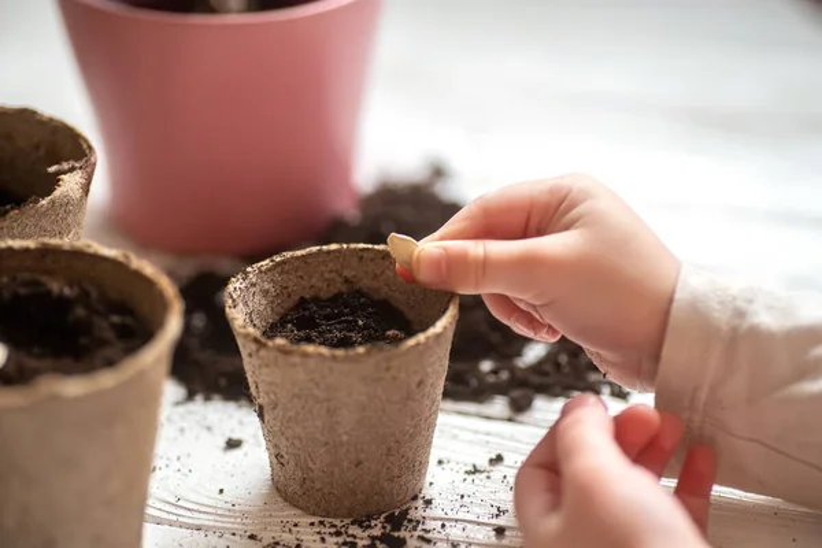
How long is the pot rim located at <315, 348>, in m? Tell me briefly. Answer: It's about 0.077 m long.
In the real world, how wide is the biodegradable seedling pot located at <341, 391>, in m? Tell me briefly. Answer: roughly 0.092 m
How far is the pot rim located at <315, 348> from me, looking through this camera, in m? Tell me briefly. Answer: About 0.450 m from the camera.
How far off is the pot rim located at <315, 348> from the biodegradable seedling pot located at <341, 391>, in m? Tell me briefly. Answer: Estimated: 0.018 m.
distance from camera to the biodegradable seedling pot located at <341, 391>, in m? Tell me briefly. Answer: I'd say 0.457 m.
